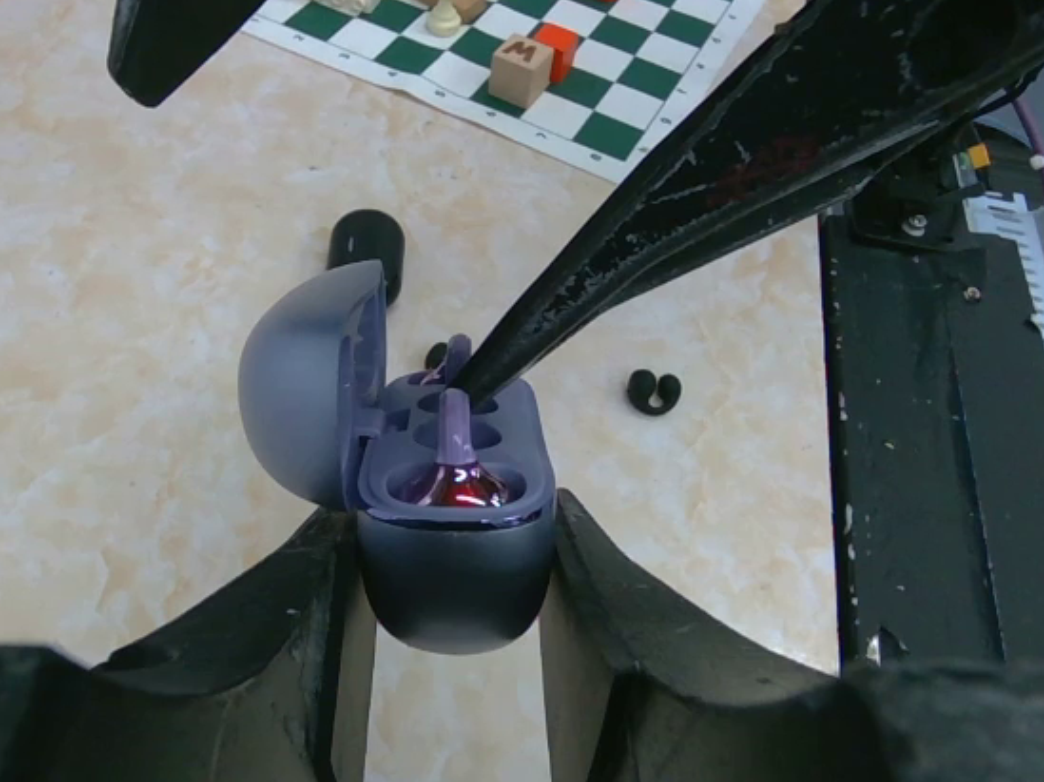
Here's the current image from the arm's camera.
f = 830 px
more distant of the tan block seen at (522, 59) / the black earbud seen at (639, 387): The tan block
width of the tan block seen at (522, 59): 0.039 m
